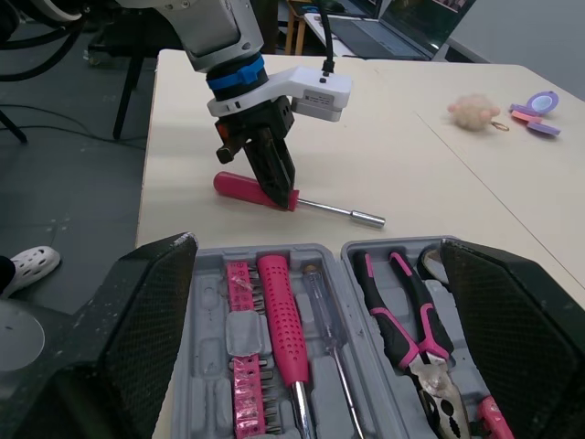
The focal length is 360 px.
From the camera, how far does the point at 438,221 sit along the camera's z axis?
36.9 centimetres

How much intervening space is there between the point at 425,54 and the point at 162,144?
926 millimetres

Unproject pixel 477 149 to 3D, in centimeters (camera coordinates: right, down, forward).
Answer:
(25.7, -10.2, 49.4)

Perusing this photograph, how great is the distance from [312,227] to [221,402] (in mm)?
181

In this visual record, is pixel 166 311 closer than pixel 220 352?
Yes

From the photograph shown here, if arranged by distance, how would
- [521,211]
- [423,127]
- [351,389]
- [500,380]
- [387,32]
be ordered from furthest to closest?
[387,32], [423,127], [521,211], [351,389], [500,380]

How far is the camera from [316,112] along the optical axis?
27.8cm

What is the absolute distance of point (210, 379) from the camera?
0.723ft

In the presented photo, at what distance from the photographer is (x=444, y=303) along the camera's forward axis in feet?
0.887

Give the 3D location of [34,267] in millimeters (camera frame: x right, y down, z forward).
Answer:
(-717, 124, 979)

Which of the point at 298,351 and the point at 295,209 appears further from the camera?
the point at 295,209

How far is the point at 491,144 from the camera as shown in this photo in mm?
509

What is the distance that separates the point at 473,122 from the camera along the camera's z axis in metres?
0.518

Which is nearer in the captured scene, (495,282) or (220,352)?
(495,282)

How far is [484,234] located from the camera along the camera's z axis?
36.4 centimetres

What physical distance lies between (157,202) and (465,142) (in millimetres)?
421

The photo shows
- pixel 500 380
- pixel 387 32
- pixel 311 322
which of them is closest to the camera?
pixel 500 380

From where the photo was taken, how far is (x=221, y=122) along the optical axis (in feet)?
0.974

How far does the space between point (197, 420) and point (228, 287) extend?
9.1cm

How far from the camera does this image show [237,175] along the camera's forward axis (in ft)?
1.170

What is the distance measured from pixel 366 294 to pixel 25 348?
0.277 metres

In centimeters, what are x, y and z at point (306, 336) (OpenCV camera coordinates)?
(0.9, 7.8, 24.5)
